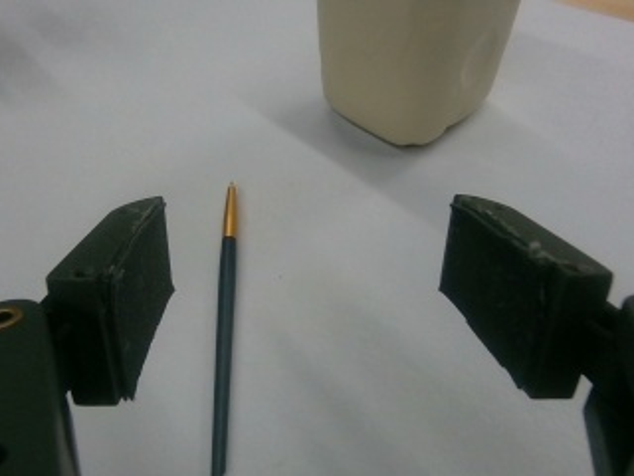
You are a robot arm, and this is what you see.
distance camera the pen at (224, 316)
Give it in mm. Number only.
187
Find the depth of the cup at (415, 64). Give it in mm. Number only.
211
Which is farther away in this picture, the point at (60, 217) or the point at (100, 84)?
point at (100, 84)
If you measured straight from the cup at (415, 64) to the pen at (224, 316) with a ruler, what would you get (mm)? Number only.
148
Estimate the camera's range to the point at (321, 235). Give it in mm. Number only.
214
How far back from the lens is the point at (230, 421) (mm)? Number only.
162
Could you tell me how far apart the point at (321, 235) and the point at (60, 217) really are (mm)? Number only.
149
